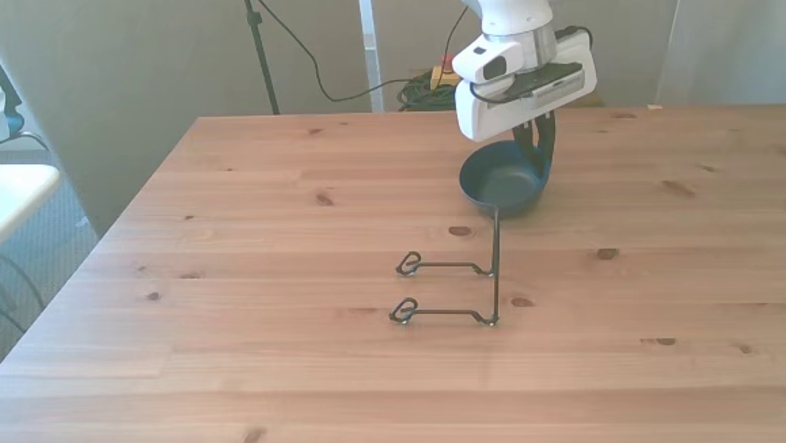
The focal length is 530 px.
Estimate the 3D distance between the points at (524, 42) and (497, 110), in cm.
9.2
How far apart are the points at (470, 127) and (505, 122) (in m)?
0.05
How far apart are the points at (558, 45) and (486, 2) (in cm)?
12.8
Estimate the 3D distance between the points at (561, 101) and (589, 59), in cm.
6.6
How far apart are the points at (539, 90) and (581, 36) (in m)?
0.09
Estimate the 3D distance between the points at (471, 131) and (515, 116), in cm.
6.3
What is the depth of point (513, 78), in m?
0.66
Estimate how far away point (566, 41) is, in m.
0.69
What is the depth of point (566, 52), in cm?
67.8
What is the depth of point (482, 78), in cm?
62.4
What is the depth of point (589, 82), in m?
0.71
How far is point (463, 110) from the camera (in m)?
0.66
